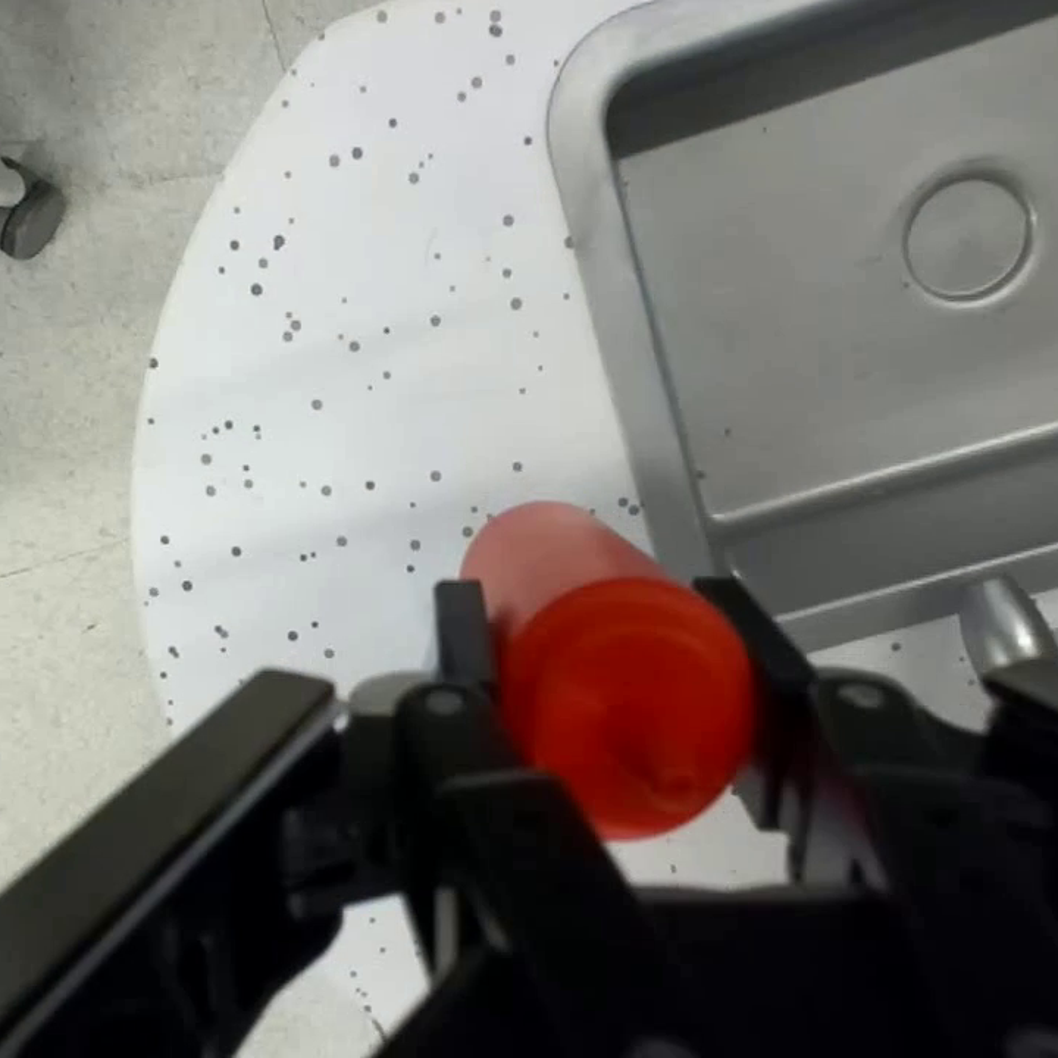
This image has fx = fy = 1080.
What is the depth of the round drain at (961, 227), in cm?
35.1
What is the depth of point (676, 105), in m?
0.332
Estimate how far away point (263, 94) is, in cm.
80.0
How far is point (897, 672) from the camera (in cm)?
31.1
